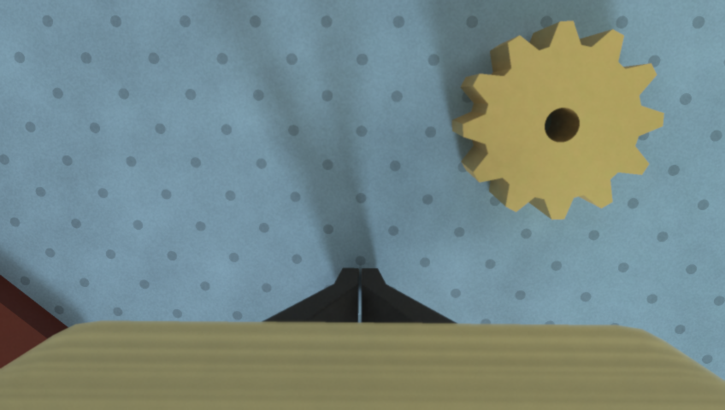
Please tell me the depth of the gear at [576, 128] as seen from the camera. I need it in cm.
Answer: 12.7
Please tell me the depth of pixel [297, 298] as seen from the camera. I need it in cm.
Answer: 16.6
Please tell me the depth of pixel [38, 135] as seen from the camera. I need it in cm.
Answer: 15.6
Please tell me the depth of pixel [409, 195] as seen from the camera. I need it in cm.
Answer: 15.5
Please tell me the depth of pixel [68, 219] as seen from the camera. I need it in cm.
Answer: 16.3
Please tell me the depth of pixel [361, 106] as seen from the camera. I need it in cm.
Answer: 14.9
